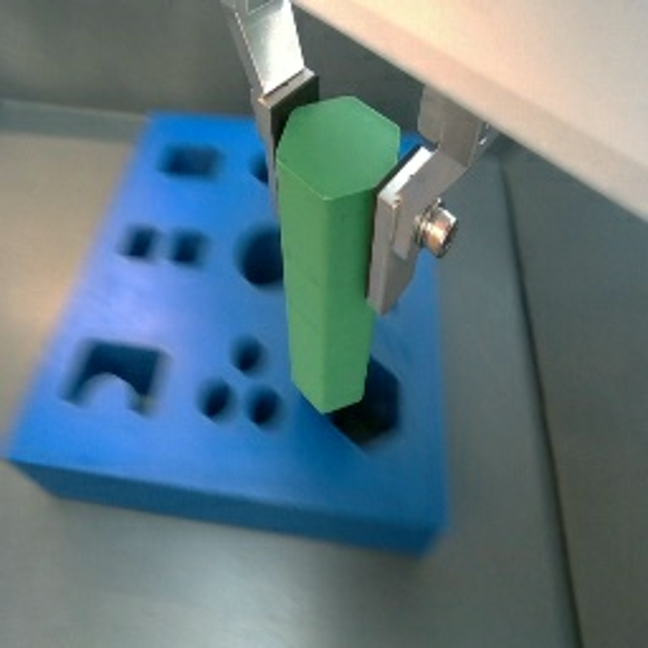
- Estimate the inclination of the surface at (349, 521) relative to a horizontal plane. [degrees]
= 89
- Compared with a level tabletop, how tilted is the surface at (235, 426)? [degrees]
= 0
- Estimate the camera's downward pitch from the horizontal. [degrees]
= 55
